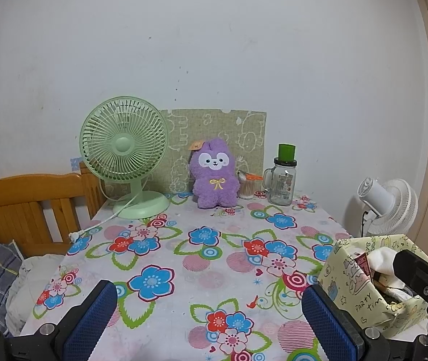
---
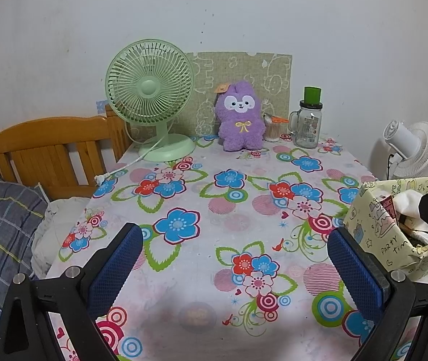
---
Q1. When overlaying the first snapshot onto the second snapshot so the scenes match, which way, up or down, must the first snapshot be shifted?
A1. up

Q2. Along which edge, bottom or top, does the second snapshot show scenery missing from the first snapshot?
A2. bottom

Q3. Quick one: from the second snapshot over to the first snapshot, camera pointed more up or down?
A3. up

